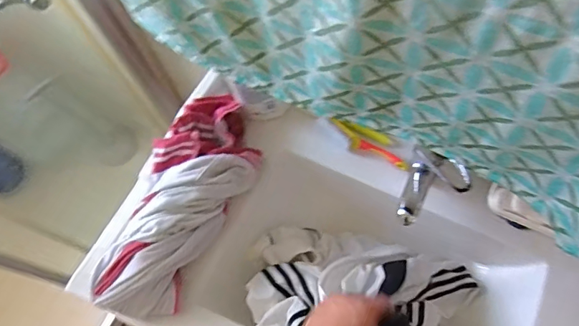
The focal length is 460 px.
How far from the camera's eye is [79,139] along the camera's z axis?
5.778ft

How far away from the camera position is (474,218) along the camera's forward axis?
923 millimetres

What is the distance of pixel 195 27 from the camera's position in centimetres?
51.7

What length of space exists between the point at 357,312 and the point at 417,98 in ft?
0.823

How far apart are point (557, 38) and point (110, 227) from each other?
2.233ft

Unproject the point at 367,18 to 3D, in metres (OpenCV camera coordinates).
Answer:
(0.063, -0.115, 0.364)

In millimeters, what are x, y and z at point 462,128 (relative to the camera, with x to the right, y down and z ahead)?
(167, -33, 428)

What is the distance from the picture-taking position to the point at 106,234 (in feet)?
2.482

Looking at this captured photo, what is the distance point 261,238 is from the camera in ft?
2.613

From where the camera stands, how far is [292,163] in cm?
90.0

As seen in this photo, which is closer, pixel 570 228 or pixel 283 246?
pixel 570 228

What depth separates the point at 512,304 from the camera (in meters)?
0.695

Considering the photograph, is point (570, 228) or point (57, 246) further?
point (57, 246)

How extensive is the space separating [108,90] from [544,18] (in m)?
1.619

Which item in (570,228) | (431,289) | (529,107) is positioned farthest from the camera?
(431,289)

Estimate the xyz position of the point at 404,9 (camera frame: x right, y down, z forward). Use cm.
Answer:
(8.6, -11.5, 33.8)

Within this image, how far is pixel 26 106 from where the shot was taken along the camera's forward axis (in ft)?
5.207

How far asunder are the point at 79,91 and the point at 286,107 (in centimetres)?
106.8

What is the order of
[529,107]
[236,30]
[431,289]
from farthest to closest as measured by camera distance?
[431,289] > [236,30] > [529,107]

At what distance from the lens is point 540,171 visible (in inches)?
16.04

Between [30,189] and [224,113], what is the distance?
1.282 metres

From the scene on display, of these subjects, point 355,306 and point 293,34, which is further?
point 355,306

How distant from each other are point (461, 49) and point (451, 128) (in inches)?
4.41
